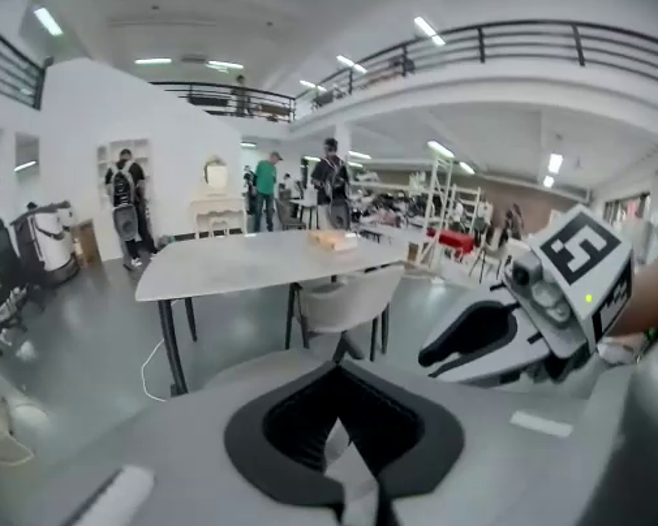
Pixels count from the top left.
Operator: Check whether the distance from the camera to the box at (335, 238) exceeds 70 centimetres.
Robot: yes
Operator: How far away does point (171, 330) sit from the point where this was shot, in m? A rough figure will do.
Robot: 0.59 metres
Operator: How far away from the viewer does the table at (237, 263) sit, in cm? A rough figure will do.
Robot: 76 centimetres
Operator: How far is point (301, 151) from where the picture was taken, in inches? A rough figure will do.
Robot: 216 inches
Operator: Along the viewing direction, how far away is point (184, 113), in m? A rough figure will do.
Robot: 2.46 metres
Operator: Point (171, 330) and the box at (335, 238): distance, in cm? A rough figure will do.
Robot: 85 centimetres
